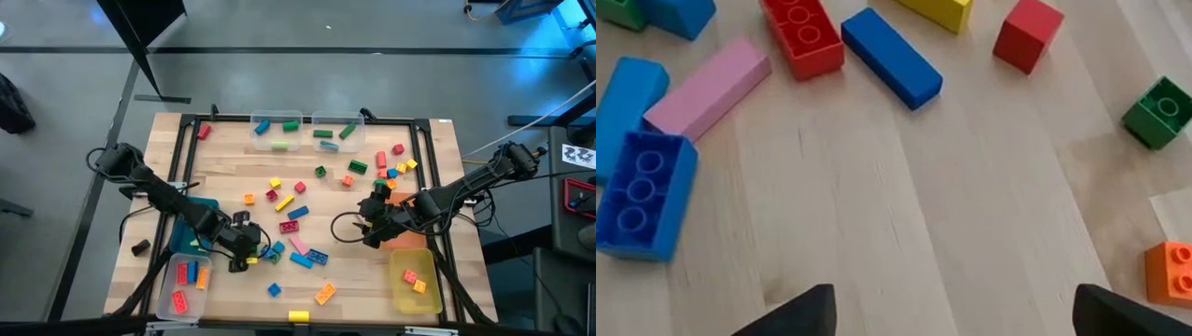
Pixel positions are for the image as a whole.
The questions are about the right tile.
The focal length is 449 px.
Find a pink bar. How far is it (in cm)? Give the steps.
Position in the image: (709, 90)
Opposite edges: (664, 133), (757, 48)
Apparent size = √((757 - 664)² + (133 - 48)²) = 126 px
Actual size ≈ 7.4 cm
Distance from the camera = focal length · actual size / apparent size = 449 · 7.4 / 126 = 26.4 cm
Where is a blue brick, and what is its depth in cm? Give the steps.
Position in the image: (641, 191)
Opposite edges: (628, 256), (660, 133)
Apparent size = √((660 - 628)² + (256 - 133)²) = 127 px
Actual size ≈ 6.7 cm
Distance from the camera = focal length · actual size / apparent size = 449 · 6.7 / 127 = 23.7 cm
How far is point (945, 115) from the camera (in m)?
0.282
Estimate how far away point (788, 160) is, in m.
0.261
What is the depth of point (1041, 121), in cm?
28.7
